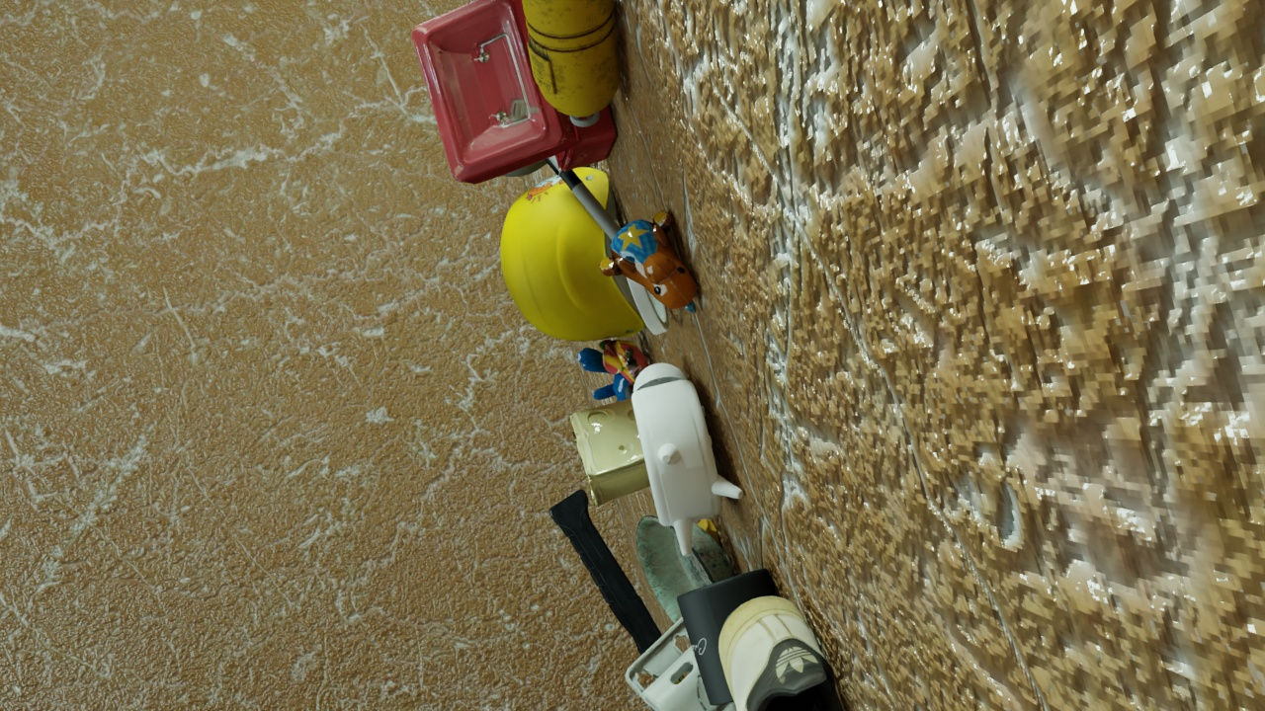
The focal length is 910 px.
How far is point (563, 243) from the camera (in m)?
1.007
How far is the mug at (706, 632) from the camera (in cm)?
74.5
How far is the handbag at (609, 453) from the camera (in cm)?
106.4
